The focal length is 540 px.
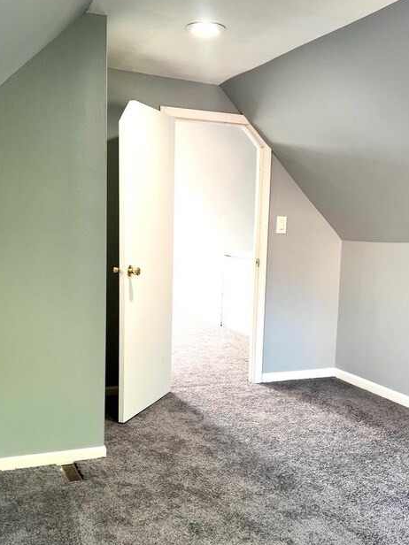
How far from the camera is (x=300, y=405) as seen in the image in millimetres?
3445

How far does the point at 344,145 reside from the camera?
3205 mm

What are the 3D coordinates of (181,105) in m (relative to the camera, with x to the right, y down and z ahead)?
(-0.15, -1.08, 3.61)

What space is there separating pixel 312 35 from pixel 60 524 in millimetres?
2440

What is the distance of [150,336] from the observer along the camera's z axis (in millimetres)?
3271

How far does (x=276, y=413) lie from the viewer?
3.28 m

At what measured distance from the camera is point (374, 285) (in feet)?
12.4

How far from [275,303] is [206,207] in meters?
2.43

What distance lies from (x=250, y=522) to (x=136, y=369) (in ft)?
4.31

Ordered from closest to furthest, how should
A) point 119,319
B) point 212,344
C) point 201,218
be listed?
point 119,319, point 212,344, point 201,218

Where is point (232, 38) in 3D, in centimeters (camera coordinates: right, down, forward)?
(14, -115, 276)

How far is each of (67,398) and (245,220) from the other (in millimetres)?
3353

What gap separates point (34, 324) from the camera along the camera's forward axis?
246 centimetres

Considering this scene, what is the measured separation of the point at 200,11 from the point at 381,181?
4.81 ft

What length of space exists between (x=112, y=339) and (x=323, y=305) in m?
1.63

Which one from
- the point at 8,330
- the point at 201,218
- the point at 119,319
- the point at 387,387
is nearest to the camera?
the point at 8,330

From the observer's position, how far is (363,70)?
2616 millimetres

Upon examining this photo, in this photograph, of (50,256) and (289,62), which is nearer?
(50,256)

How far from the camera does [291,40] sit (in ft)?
9.08

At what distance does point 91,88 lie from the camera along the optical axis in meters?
2.49

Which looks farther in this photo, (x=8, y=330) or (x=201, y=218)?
(x=201, y=218)

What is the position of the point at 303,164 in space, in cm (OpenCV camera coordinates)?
(66, -72, 368)

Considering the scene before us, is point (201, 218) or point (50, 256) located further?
point (201, 218)
